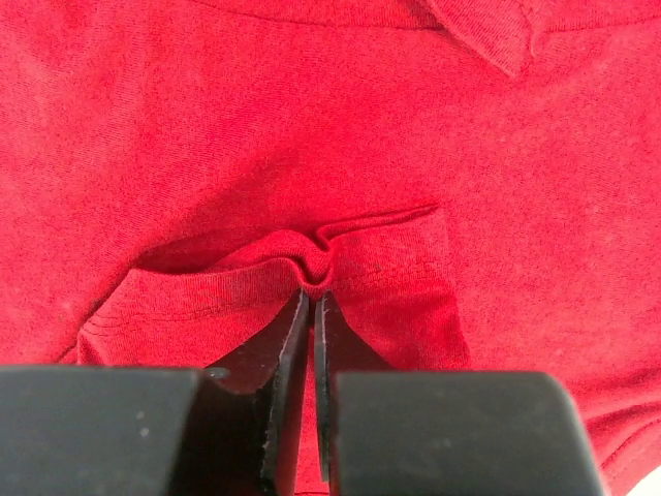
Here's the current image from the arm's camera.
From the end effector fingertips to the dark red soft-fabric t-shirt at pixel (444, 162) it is 6.6 cm.
